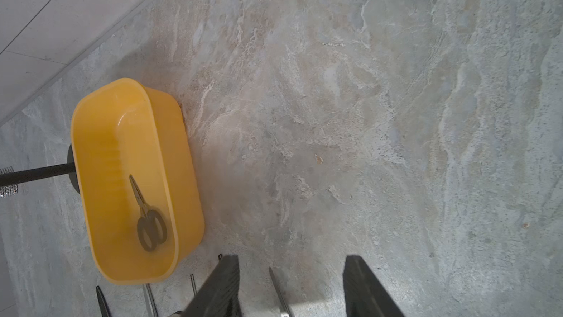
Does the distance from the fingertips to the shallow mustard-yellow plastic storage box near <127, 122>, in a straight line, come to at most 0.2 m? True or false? False.
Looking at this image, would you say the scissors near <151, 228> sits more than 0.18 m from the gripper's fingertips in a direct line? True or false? True.
